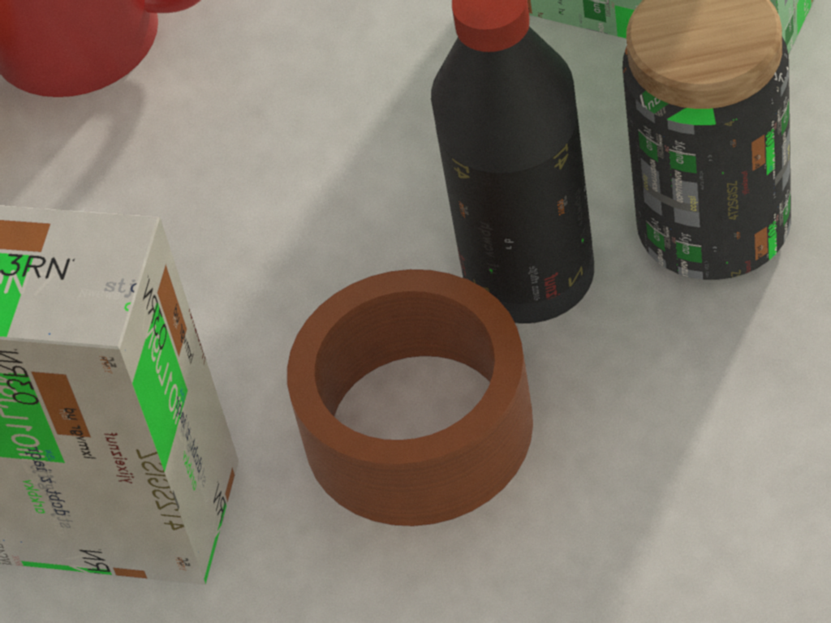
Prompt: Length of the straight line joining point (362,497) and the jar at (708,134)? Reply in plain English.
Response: Point (362,497) and the jar at (708,134) sit about 20.8 centimeters from each other.

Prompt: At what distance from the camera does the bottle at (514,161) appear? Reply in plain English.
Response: The camera's distance to the bottle at (514,161) comes out to 107.1 centimeters.

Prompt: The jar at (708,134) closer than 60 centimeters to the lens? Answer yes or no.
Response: no

